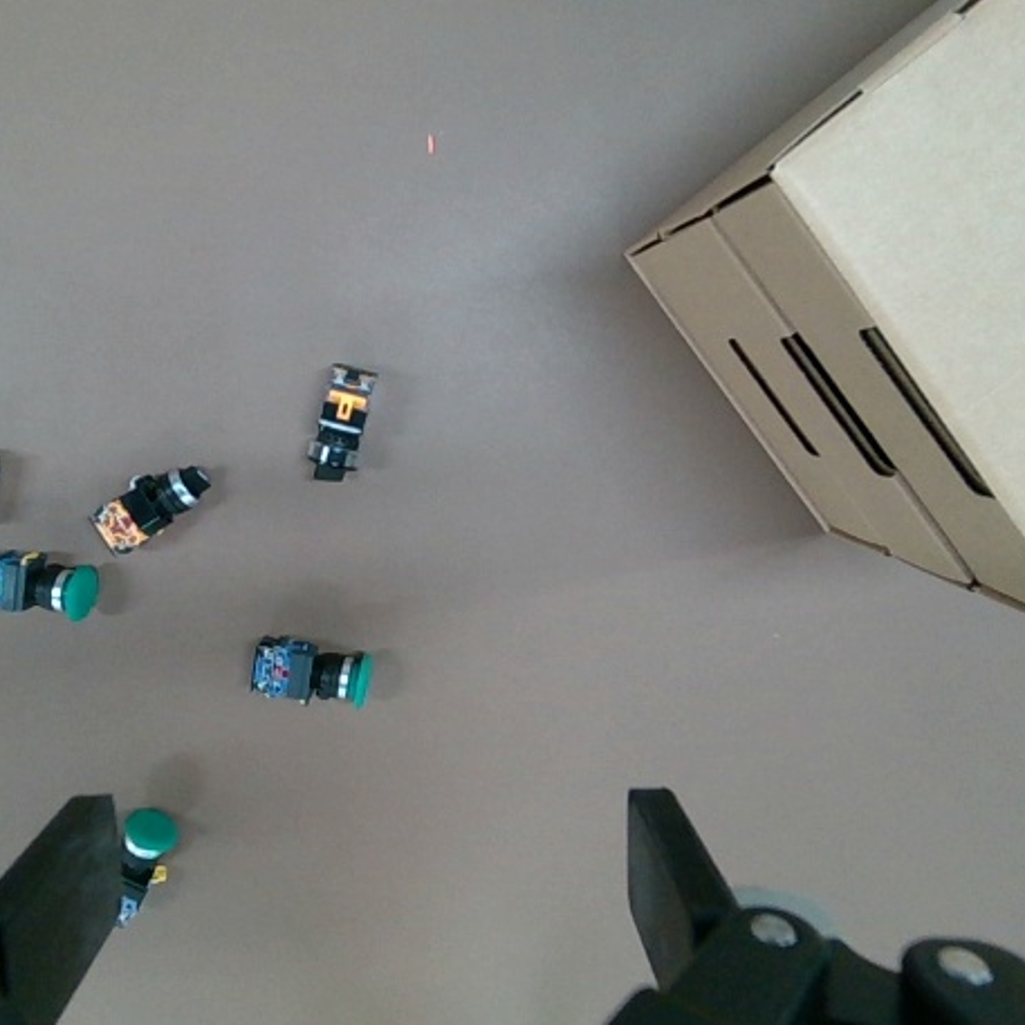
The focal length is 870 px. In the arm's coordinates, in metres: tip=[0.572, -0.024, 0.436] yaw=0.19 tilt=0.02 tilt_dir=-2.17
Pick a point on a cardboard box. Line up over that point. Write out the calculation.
Cardboard box: at (907, 285)
Where the gripper would land: (416, 495)
Error right in the picture ~ 0.198 m
Error up in the picture ~ 0.113 m
Picture right, in the arm's axes = (cos(yaw), sin(yaw)) = (cos(0.19), sin(0.19)) = (0.982, 0.189)
Picture up, in the arm's axes = (-sin(yaw), cos(yaw)) = (-0.189, 0.982)
Move = error right * picture right + error up * picture up = 0.198 * (0.982, 0.189) + 0.113 * (-0.189, 0.982) = (0.173, 0.148) m
New position = tip + move = (0.572, -0.024) + (0.173, 0.148) = (0.745, 0.124) m
Distance to move = sqrt(0.173**2 + 0.148**2) = 0.228 m
Lined up to begin with (within 0.02 m)? 0.228 >= 0.02, so no
